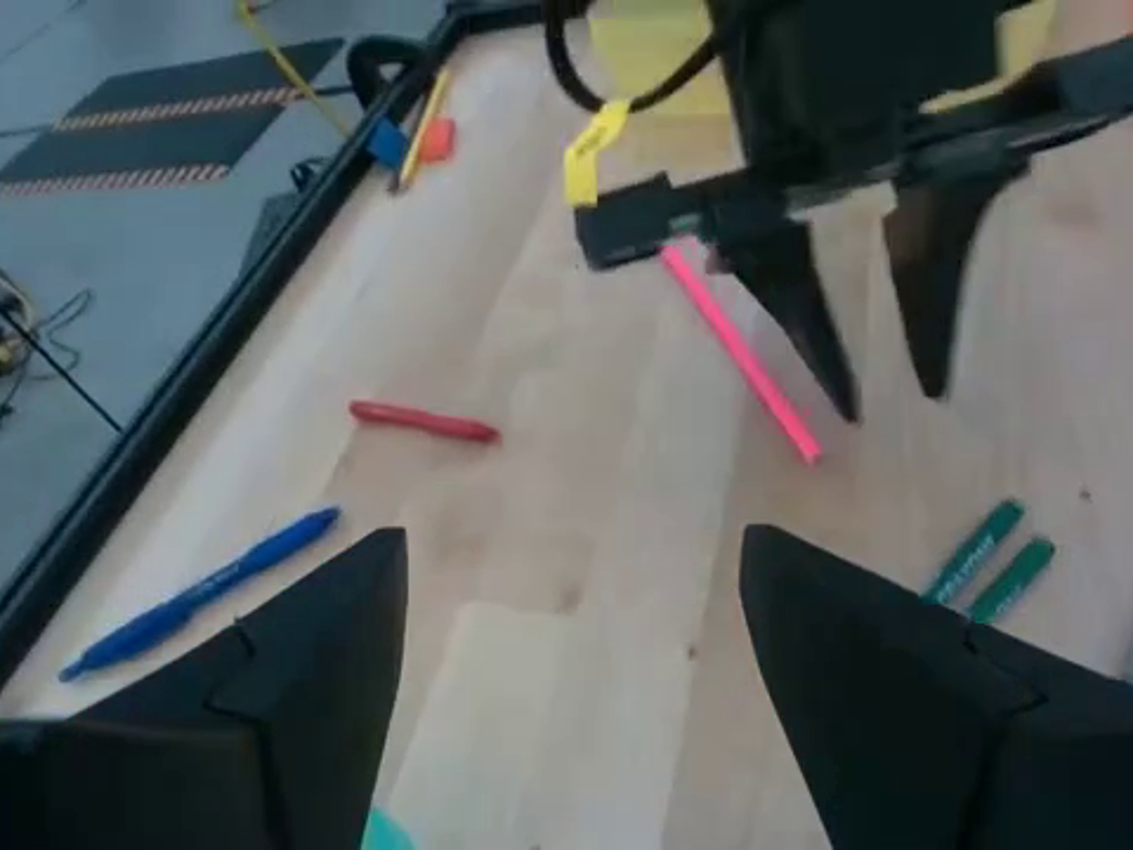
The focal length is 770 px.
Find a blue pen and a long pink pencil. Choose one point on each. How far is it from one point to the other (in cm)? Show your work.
Blue pen: pixel (154, 626), depth: about 33.7 cm
Long pink pencil: pixel (725, 331), depth: about 36.1 cm
Gap across the image: about 29.2 cm
Depth gap = 36.1 - 33.7 = 2.4 cm
Total distance = sqrt(gap across the image^2 + depth gap^2) = sqrt(29.2^2 + 2.4^2) = 29.3 cm
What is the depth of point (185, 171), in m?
2.793
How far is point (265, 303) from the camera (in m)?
0.486
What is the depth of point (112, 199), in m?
2.828
